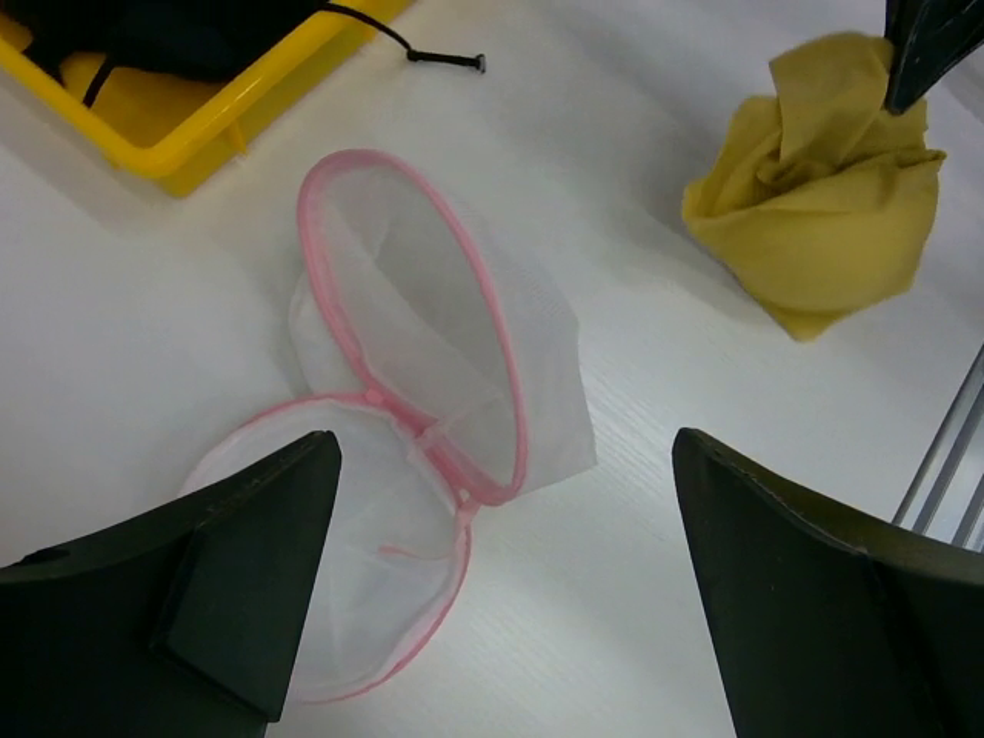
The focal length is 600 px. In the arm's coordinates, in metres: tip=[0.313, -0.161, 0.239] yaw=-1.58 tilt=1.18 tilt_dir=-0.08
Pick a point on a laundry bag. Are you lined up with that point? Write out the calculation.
Laundry bag: at (408, 354)
Going straight down, the gripper lands at: (450, 506)
Gap right in the image ≈ -0.027 m
Gap up in the image ≈ 0.084 m
Image right, in the arm's axes = (cos(yaw), sin(yaw)) = (cos(-1.58), sin(-1.58)) = (-0.009, -1.000)
Image up, in the arm's axes = (-sin(yaw), cos(yaw)) = (1.000, -0.009)
Move = gap right · image right + gap up · image up = -0.027 · (-0.009, -1.000) + 0.084 · (1.000, -0.009) = (0.084, 0.026) m
Target = tip + move = (0.313, -0.161) + (0.084, 0.026) = (0.397, -0.135) m
Distance to move = √(0.084² + 0.026²) = 0.088 m
Lined up (within 0.02 m)? 0.088 ≥ 0.02, so no
